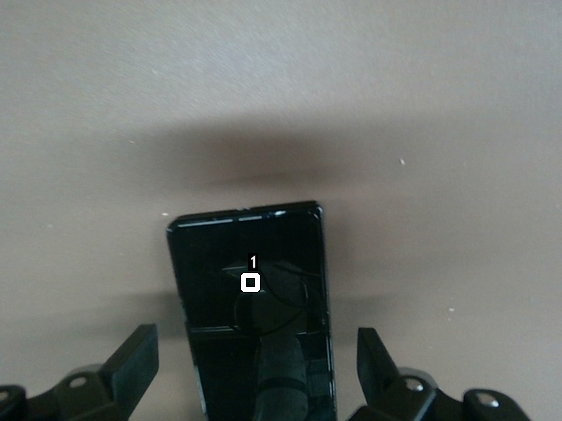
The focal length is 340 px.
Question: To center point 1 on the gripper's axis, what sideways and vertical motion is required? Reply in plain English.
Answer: I'd say 5 mm left and 27 mm up.

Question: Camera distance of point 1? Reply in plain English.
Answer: I'd say 159 mm.

